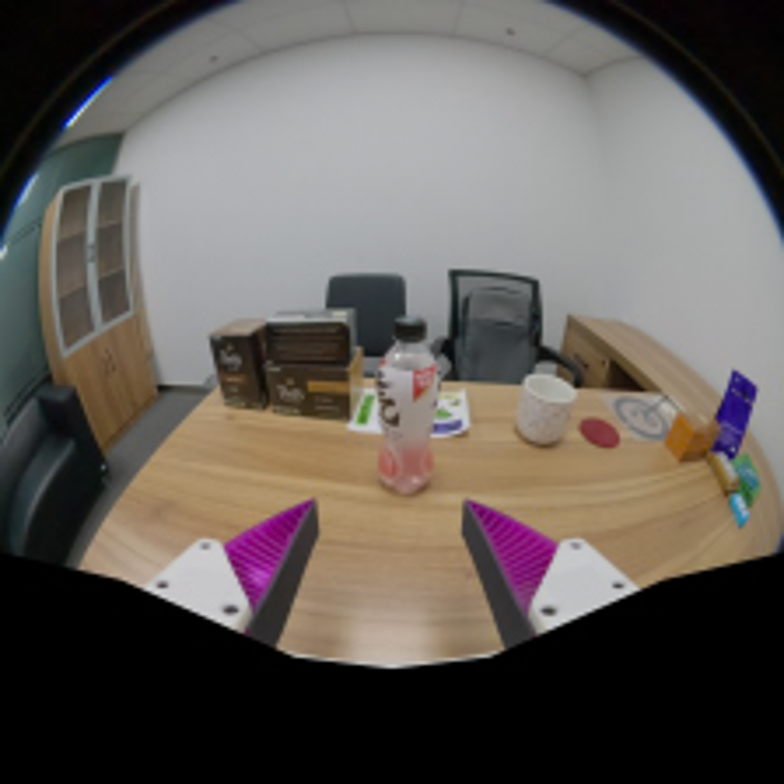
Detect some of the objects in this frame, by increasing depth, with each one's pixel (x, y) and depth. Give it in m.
pink drink bottle: [407, 383], 0.288 m
white mug: [544, 407], 0.403 m
dark brown box: [327, 334], 0.439 m
red round coaster: [603, 435], 0.452 m
dark brown box: [239, 348], 0.463 m
dark brown box: [302, 390], 0.481 m
wooden cabinet: [600, 365], 0.976 m
black mesh office chair: [495, 334], 1.114 m
black mesh office chair: [379, 299], 1.363 m

